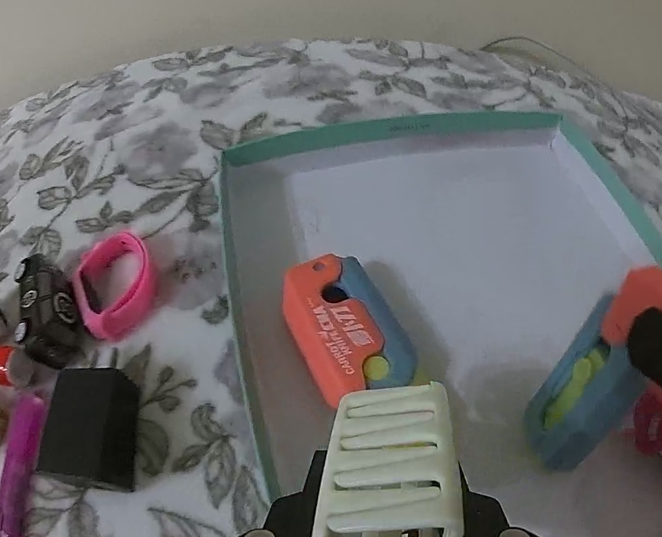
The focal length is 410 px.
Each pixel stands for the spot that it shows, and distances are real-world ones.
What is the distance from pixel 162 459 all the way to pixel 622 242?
11.09 inches

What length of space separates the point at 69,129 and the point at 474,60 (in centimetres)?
39.2

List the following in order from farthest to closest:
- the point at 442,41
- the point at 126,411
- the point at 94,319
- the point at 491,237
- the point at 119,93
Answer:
the point at 442,41
the point at 119,93
the point at 491,237
the point at 94,319
the point at 126,411

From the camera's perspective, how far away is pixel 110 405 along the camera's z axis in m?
0.147

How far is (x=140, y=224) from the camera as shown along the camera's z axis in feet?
0.783

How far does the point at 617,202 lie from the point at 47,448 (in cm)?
33.2

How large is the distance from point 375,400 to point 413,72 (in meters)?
0.313

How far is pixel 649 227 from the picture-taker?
18.6cm

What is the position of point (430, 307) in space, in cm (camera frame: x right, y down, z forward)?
(4.7, 1.8, 18.9)

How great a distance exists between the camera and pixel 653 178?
257 mm

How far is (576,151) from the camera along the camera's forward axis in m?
0.239

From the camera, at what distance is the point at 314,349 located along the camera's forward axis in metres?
0.159

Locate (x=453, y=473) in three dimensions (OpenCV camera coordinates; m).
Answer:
(0.025, 0.043, 0.075)

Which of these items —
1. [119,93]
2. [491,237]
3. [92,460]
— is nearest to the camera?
[92,460]

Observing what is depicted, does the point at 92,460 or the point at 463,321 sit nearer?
the point at 92,460

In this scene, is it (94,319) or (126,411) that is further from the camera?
(94,319)

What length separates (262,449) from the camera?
0.137 metres

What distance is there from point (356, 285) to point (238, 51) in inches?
12.85

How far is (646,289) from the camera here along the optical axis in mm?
98

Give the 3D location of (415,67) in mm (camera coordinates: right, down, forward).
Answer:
(68, -186, 334)

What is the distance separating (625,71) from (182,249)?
0.502 meters

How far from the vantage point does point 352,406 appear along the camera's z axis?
4.08 inches

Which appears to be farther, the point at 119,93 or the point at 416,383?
the point at 119,93
